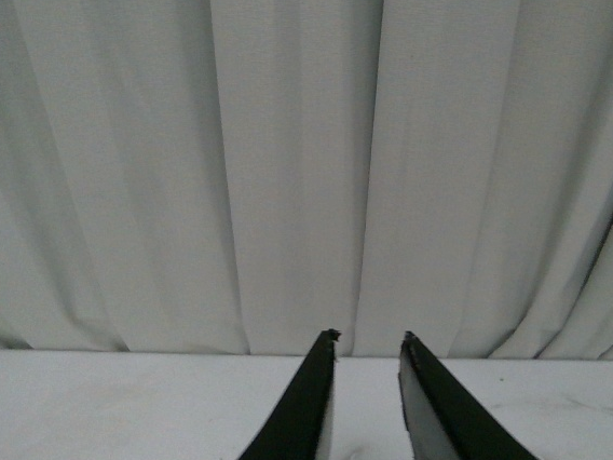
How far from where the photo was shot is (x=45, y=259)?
411 millimetres

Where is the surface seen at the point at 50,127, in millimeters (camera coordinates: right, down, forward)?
(-197, -78, 336)

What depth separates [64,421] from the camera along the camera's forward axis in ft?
1.394

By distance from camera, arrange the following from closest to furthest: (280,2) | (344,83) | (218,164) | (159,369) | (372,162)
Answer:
(280,2) < (344,83) < (372,162) < (218,164) < (159,369)

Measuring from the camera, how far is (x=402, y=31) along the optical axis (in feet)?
0.889

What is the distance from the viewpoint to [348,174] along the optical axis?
0.334 metres

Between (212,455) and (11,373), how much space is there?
265mm

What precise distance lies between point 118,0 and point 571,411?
53.1 cm

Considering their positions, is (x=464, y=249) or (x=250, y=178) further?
(x=464, y=249)

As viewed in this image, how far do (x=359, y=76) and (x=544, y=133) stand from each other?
15.1 cm

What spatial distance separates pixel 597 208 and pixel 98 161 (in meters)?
0.408

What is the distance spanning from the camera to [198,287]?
16.40 inches

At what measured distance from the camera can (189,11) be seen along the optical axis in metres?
0.290

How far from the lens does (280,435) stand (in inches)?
2.60

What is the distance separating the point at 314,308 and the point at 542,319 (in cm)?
23.2

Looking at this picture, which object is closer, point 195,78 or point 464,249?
point 195,78

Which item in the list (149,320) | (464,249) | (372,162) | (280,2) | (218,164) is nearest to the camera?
(280,2)

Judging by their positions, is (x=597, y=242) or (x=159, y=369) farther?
(x=159, y=369)

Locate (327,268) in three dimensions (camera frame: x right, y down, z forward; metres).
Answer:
(0.019, 0.034, 0.387)

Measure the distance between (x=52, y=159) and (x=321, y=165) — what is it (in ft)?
0.721

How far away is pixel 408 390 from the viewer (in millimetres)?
88

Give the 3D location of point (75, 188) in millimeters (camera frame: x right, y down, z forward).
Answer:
(-189, -34, 357)

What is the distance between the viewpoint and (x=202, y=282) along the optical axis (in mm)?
411
